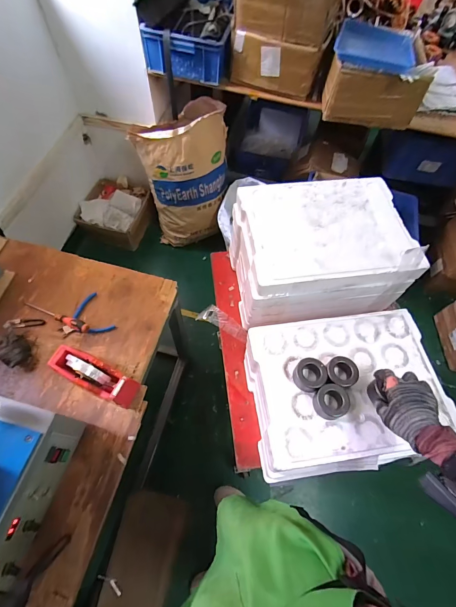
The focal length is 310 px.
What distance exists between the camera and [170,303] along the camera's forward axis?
36.70 inches

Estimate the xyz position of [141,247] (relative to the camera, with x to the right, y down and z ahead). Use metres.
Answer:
(-0.503, -0.324, 1.819)

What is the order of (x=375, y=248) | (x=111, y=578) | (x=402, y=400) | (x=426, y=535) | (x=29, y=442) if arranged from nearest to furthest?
(x=402, y=400) → (x=29, y=442) → (x=375, y=248) → (x=111, y=578) → (x=426, y=535)

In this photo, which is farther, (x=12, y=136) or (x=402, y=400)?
(x=12, y=136)

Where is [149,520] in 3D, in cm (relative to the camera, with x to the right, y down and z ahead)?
(-29.9, 83.1, 119.6)

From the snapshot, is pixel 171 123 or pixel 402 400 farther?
pixel 171 123

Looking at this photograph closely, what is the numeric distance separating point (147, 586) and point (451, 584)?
1099mm

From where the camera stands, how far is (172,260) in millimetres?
1926

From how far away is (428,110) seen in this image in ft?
3.899

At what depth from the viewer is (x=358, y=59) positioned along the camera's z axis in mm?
978

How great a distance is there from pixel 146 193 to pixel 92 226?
344mm

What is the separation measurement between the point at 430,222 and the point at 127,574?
210.7 centimetres

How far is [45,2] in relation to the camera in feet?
3.674

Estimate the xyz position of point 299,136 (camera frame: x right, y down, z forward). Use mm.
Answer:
(481, -1133, 2127)

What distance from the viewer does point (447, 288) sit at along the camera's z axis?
1598mm

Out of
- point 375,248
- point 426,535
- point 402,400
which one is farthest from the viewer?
point 426,535

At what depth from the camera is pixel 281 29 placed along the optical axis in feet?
3.328

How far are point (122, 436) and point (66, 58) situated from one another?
1.460 metres

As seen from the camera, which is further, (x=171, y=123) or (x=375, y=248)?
(x=171, y=123)

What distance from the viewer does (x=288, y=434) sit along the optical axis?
588 mm

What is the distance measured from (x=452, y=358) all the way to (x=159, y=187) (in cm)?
161.7

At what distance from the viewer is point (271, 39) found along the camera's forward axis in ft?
3.424

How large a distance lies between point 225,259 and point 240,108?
1.469 m
